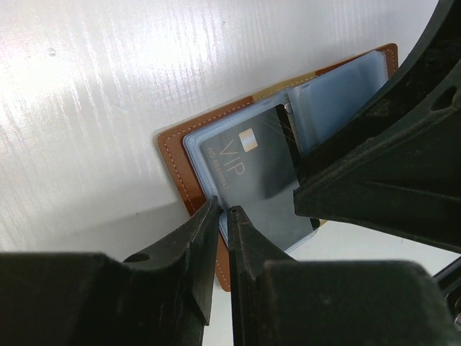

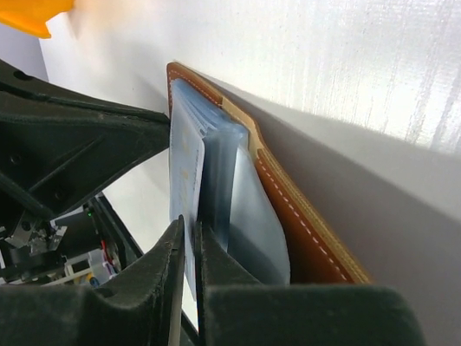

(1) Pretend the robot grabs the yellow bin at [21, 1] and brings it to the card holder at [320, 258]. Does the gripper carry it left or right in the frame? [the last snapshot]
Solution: right
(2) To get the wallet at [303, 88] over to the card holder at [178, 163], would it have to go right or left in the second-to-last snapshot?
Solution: left
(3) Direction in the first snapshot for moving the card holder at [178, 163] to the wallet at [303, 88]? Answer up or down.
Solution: up
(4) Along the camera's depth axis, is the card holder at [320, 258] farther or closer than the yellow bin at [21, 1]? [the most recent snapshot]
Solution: closer
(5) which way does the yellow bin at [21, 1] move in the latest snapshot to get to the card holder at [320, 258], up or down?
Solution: down
